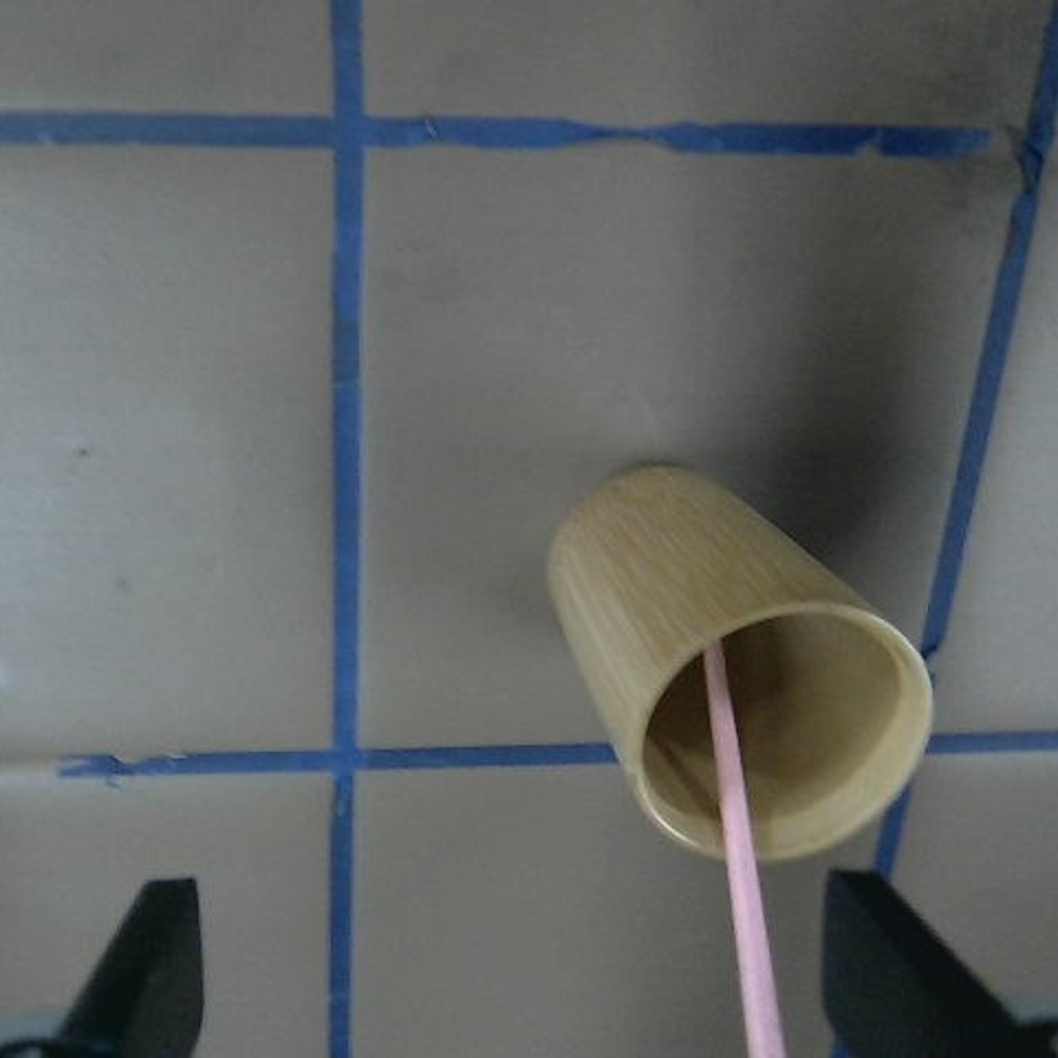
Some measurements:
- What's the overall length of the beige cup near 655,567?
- 14.1 cm
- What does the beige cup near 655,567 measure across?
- 8.1 cm
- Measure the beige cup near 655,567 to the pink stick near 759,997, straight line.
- 11.8 cm
